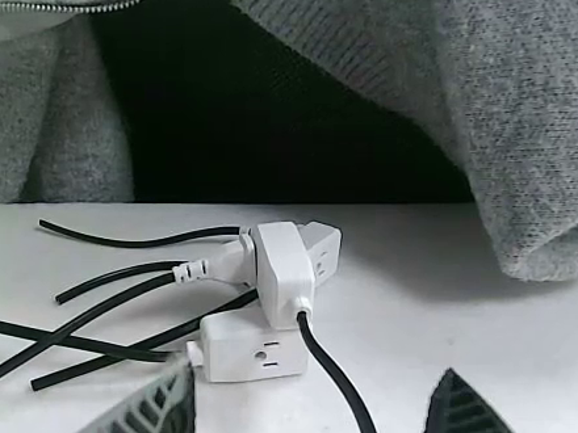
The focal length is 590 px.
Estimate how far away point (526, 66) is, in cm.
26.9
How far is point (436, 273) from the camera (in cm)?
34.9
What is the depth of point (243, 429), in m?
0.249
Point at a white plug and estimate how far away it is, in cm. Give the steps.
Location: (238, 348)
Opposite edges: (242, 309), (251, 379)
Span in pixels = √((251 - 242)² + (379 - 309)²) = 71 px
Actual span ≈ 3.2 cm
Depth = focal length × actual span / span in pixels = 590 × 3.2 / 71 = 26.6 cm
